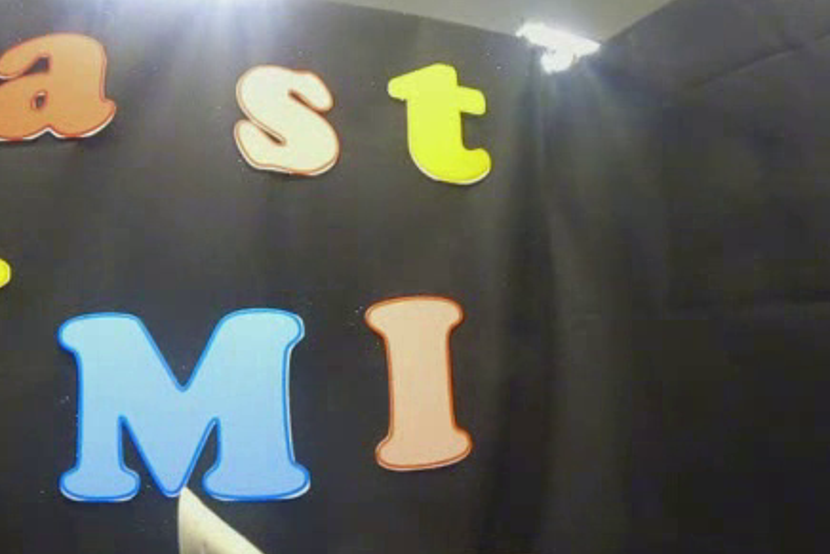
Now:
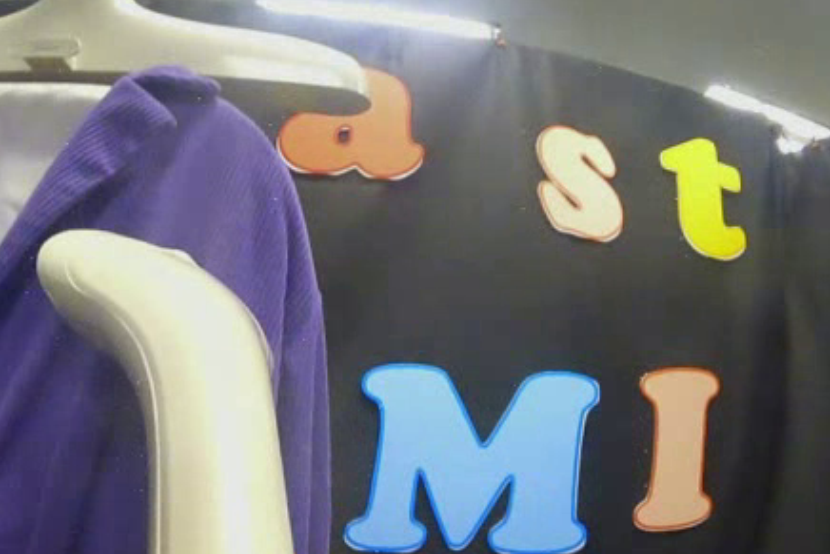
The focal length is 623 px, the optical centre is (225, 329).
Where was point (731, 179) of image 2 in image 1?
[474, 102]
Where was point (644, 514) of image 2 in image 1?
[388, 453]
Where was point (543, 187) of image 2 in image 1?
[241, 127]
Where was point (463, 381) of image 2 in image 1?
[158, 326]
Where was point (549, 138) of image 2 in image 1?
[251, 79]
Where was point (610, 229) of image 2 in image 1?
[320, 162]
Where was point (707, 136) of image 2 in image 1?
[447, 61]
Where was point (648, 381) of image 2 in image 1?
[374, 314]
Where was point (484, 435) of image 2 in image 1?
[183, 378]
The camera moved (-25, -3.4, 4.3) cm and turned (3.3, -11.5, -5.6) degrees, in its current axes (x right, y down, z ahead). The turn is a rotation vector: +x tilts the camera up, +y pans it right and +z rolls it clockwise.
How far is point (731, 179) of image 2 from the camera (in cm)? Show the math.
Match in image 1: (474, 102)
Lens distortion: too large to triangulate
Depth ≈ 81.9 cm
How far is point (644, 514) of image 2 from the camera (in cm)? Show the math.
Match in image 1: (388, 453)
Lens distortion: too large to triangulate
Depth ≈ 72.2 cm
